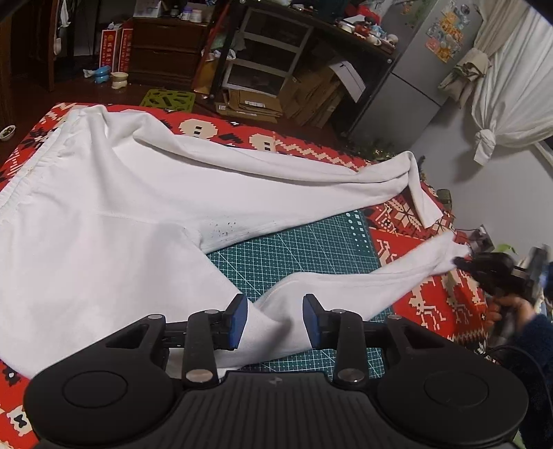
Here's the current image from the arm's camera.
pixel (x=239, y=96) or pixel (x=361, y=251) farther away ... pixel (x=239, y=96)
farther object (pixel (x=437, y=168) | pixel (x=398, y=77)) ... pixel (x=437, y=168)
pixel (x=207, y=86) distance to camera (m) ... 1.4
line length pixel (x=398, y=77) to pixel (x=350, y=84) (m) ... 0.3
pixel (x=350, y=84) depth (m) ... 1.3
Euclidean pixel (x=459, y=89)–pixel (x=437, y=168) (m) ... 0.6
